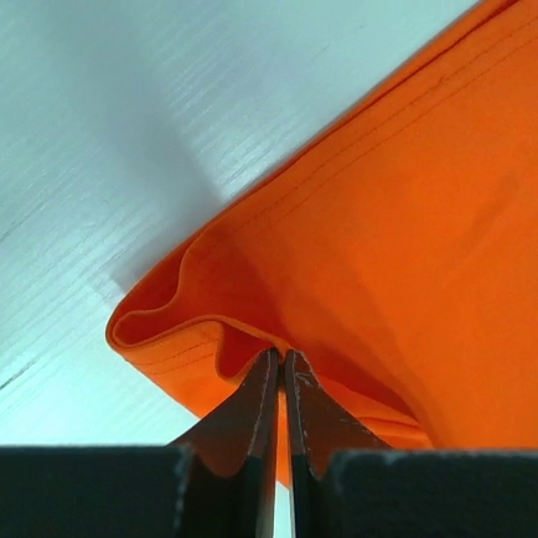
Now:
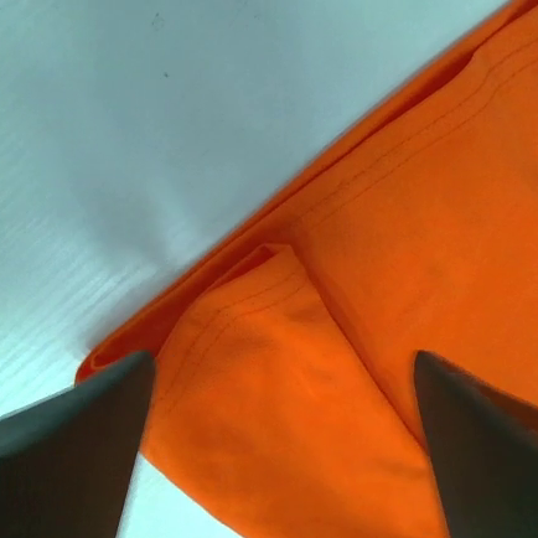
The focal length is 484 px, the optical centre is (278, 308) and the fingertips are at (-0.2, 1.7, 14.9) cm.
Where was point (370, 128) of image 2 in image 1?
[476, 22]
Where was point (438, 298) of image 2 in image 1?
[512, 205]
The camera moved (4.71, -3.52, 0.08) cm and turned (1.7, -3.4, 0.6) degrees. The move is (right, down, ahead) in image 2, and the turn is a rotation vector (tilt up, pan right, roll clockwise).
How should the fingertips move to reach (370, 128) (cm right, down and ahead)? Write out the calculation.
Same point in image 1: (476, 22)
Lens distortion: small
With the camera's turn undone = (476, 22) rotated by (-1.7, 3.4, -0.6) degrees = (504, 32)
Disparity in x = 504 - 370 = 134 px
Pixels from centre = 504 - 278 = 226 px
Depth = (focal length × move right - pixels from centre × move ahead) / disparity = (484 × 4.71 - 226 × 0.08) / 134 = (2279.64 - 18.08) / 134 = 2261.56 / 134 = 16.9 cm
Right of the camera = (x - centre x) × depth / focal length = (370 - 278) × 16.9 / 484 = 3.2 cm
Down from the camera = (y - centre y) × depth / focal length = (128 - 308) × 16.9 / 484 = -6.3 cm
From the fingertips = (right, down, depth) - fingertips = (3.2, -6.3, 16.9) - (-0.2, 1.7, 14.9) = (3.4, -8.0, 2.0) cm
Between the fingers? no
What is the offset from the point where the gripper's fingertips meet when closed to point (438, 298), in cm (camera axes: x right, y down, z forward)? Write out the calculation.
Same point in image 1: (512, 205)
Lens distortion: small
With the camera's turn undone = (512, 205) rotated by (-1.7, 3.4, -0.6) degrees = (546, 214)
Disparity in x = 546 - 438 = 108 px
Pixels from centre = 546 - 278 = 268 px
Depth = (focal length × move right - pixels from centre × move ahead) / disparity = (484 × 4.71 - 268 × 0.08) / 108 = (2279.64 - 21.44) / 108 = 2258.2 / 108 = 20.9 cm
Right of the camera = (x - centre x) × depth / focal length = (438 - 278) × 20.9 / 484 = 6.9 cm
Down from the camera = (y - centre y) × depth / focal length = (298 - 308) × 20.9 / 484 = -0.4 cm
From the fingertips = (right, down, depth) - fingertips = (6.9, -0.4, 20.9) - (-0.2, 1.7, 14.9) = (7.1, -2.1, 6.0) cm
Between the fingers? no
